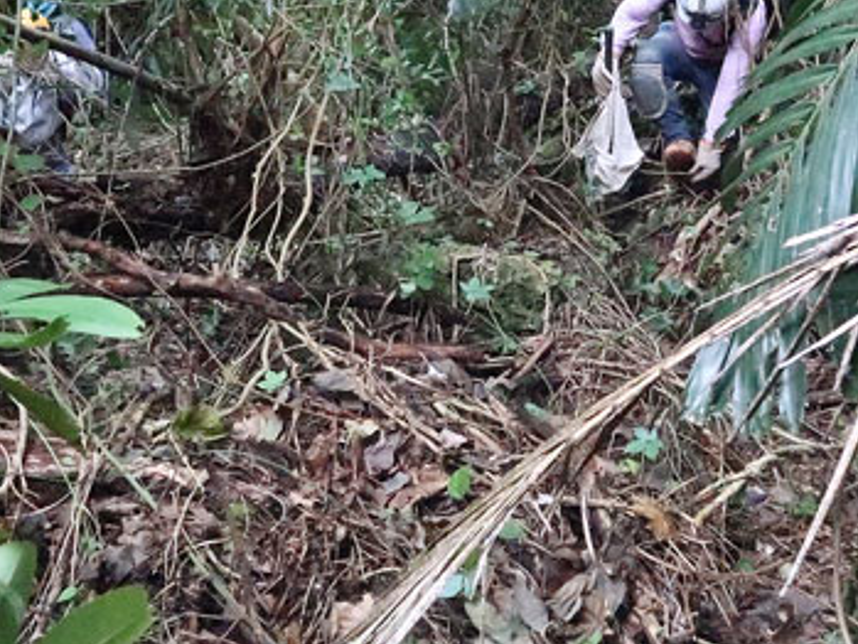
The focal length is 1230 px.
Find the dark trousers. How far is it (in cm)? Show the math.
Position in the image: (669, 82)
Edge pixels: (657, 28), (684, 138)
Span in the image = sqrt((684 - 657)^2 + (138 - 28)^2) = 113 px
Actual span: about 37.2 cm
Distance = focal length * actual span / span in the image = 1230 * 37.2 / 113 = 404.9 cm
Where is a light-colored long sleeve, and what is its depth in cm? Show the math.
Position in the image: (736, 70)
Edge pixels: (706, 138), (763, 3)
Span in the image = sqrt((763 - 706)^2 + (138 - 3)^2) = 147 px
Actual span: about 44.1 cm
Distance = focal length * actual span / span in the image = 1230 * 44.1 / 147 = 369.0 cm
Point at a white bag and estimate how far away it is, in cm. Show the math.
Position in the image: (610, 143)
Edge pixels: (608, 195), (615, 79)
Span in the image = sqrt((615 - 608)^2 + (195 - 79)^2) = 116 px
Actual span: about 35.4 cm
Distance = focal length * actual span / span in the image = 1230 * 35.4 / 116 = 375.4 cm
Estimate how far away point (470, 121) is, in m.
3.609
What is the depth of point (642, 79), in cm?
399.6
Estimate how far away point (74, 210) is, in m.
2.702
